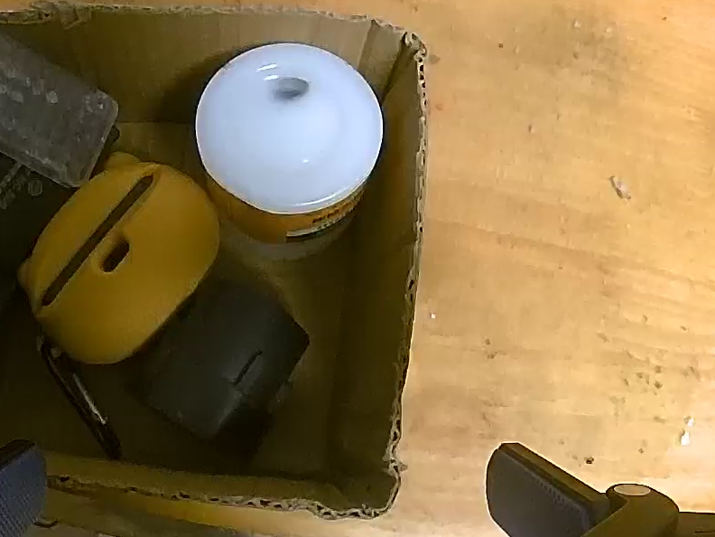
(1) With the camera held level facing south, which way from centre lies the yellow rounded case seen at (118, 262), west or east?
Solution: East.
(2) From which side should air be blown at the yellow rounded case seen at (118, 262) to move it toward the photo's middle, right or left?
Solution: Left.
